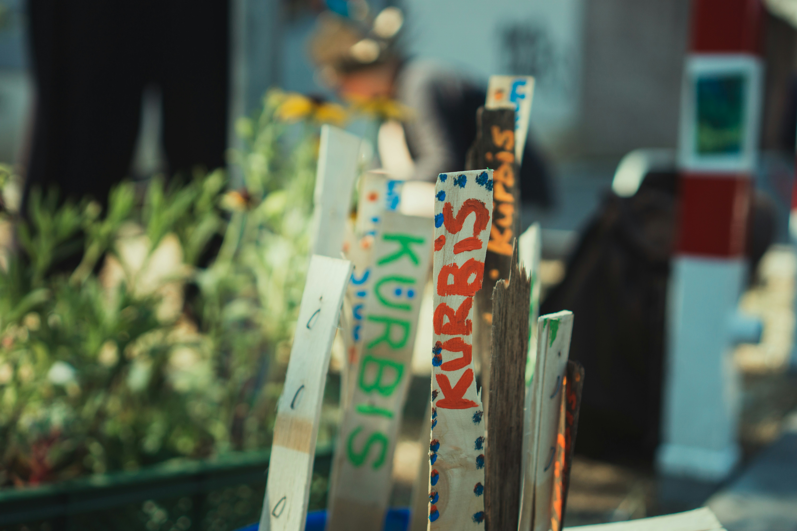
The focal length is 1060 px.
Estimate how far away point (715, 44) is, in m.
2.34
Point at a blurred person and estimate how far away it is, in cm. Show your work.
Pixel: (419, 93)
Edges: (319, 24), (548, 205)
Apparent size = sqrt((548 - 319)^2 + (205 - 24)^2) = 292 px
Actual size: about 75.0 cm
Distance from the camera = focal length * actual size / apparent size = 1060 * 75.0 / 292 = 272.3 cm
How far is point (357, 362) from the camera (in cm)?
148.9
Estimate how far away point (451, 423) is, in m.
1.27
